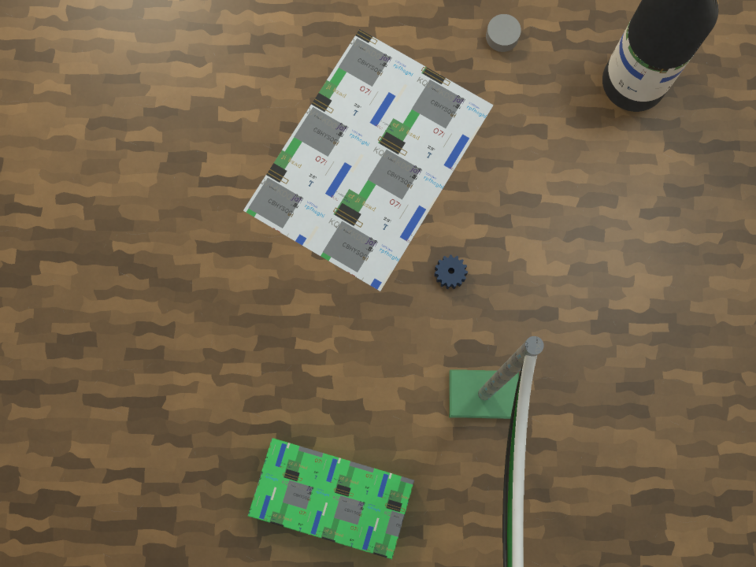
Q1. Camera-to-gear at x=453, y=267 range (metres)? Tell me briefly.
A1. It's 1.52 m away.

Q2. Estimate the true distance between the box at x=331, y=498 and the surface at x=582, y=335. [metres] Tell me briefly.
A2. Around 0.38 m.

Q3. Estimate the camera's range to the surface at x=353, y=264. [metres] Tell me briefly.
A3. Estimated at 1.53 m.

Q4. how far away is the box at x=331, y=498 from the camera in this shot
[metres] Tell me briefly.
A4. Looks like 1.44 m.

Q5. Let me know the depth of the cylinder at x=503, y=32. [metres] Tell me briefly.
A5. Depth: 1.58 m.

